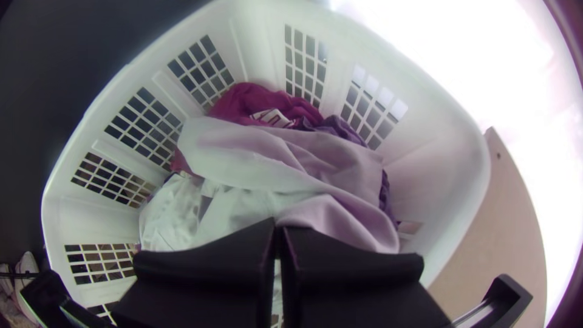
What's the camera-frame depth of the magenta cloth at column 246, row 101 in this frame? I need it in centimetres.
Roughly 36.1 cm.
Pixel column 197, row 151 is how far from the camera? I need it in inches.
Roughly 8.0 in.
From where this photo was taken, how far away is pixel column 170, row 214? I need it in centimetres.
Roughly 31.4 cm.
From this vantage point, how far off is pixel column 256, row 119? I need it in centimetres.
Roughly 31.7 cm.
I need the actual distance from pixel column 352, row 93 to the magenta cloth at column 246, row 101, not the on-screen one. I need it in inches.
Roughly 7.6 in.
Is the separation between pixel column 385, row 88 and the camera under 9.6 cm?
No.
